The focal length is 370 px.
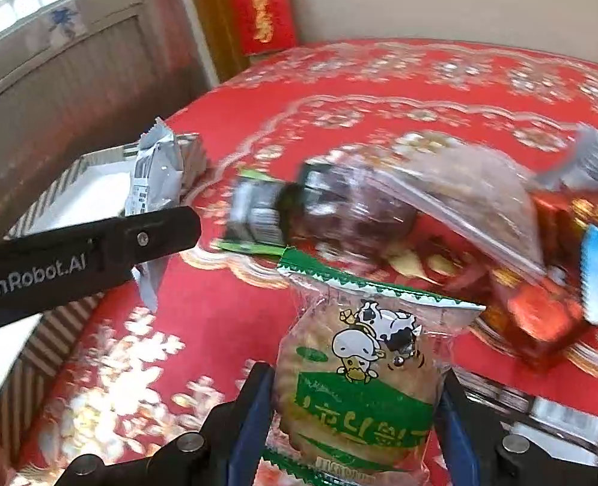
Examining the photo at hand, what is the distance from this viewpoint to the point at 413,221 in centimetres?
18.3

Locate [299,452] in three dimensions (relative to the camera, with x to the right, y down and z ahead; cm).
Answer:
(-0.1, 6.1, 9.6)

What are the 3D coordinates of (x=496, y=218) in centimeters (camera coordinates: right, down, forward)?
(9.2, -1.4, 15.7)

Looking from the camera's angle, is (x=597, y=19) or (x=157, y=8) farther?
(x=157, y=8)

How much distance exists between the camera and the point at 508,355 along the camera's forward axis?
0.15 m

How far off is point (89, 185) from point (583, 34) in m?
0.78

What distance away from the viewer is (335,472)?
0.298ft

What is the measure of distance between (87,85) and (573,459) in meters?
0.82

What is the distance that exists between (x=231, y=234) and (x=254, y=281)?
1.64 inches

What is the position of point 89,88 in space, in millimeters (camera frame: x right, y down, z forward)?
(-414, -309, 594)

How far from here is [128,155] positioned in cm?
39.3

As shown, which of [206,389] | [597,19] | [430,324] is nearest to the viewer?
[430,324]

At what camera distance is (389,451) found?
0.284 ft

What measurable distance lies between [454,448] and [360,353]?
0.04 meters

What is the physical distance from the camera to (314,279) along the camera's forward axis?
110mm

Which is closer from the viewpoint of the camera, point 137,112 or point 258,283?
point 258,283

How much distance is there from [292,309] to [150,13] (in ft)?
2.51

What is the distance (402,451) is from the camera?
8.7cm

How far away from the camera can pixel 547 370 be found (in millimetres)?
134

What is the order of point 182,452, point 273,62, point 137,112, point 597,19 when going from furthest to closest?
point 137,112, point 273,62, point 597,19, point 182,452

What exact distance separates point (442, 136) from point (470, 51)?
323 mm

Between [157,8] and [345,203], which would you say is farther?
[157,8]

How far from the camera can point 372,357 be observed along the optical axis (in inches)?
3.55
